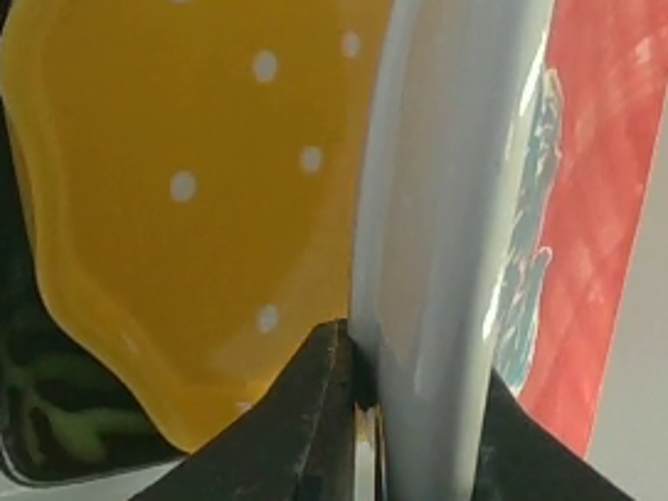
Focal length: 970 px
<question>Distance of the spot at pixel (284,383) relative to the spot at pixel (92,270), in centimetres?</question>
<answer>11.2 centimetres or so.</answer>
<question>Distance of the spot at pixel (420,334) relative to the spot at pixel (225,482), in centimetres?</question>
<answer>2.9 centimetres or so.</answer>
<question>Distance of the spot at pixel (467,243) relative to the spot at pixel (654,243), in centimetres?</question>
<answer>22.7 centimetres or so.</answer>
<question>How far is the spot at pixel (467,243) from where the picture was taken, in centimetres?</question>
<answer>Looks like 10.2 centimetres.</answer>
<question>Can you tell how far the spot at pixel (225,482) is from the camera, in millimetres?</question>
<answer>87 millimetres or so.</answer>
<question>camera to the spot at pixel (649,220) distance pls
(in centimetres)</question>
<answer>It's roughly 31.1 centimetres from the lens.</answer>
